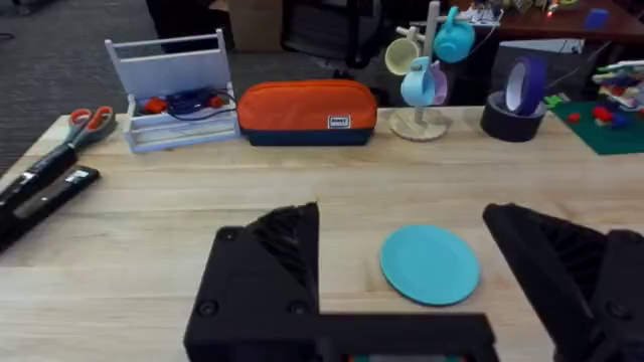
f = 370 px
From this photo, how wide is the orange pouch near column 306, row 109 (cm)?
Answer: My estimate is 10.6 centimeters.
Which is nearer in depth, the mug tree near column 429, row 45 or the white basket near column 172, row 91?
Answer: The mug tree sits closer.
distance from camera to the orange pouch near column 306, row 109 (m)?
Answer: Close to 0.595 meters.
